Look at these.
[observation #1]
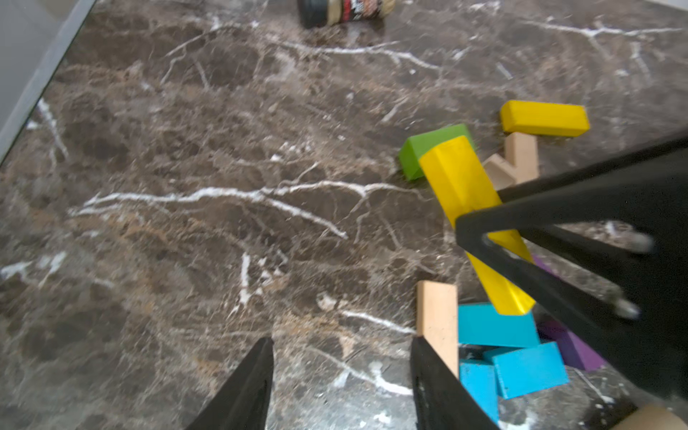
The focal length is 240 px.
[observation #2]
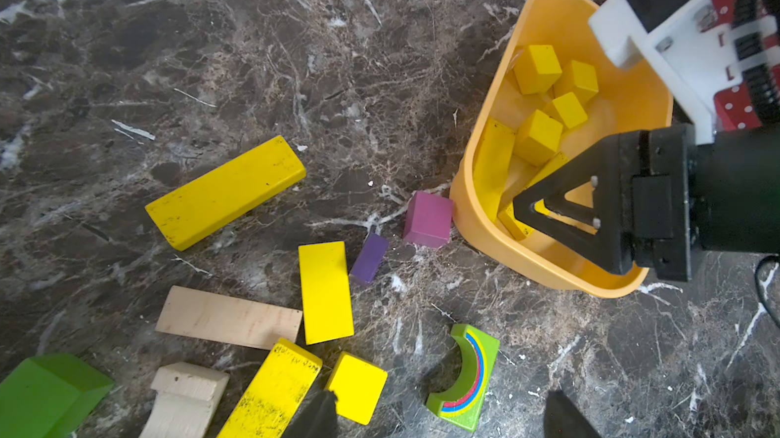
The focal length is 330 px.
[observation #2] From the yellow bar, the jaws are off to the right as seen in the photo.
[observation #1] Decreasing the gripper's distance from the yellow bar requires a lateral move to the right.
